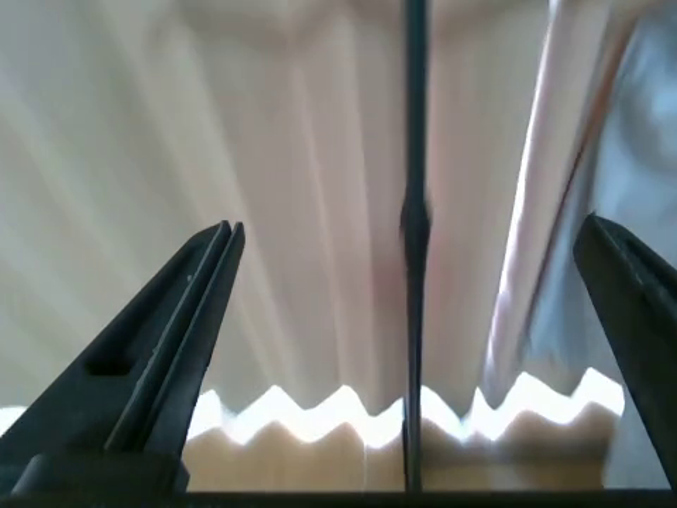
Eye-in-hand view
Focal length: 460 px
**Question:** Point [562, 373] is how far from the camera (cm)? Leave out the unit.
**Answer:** 102

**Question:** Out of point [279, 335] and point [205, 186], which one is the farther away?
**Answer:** point [279, 335]

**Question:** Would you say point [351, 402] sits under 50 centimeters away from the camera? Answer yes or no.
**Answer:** No

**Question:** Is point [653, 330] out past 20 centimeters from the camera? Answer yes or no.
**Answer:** No

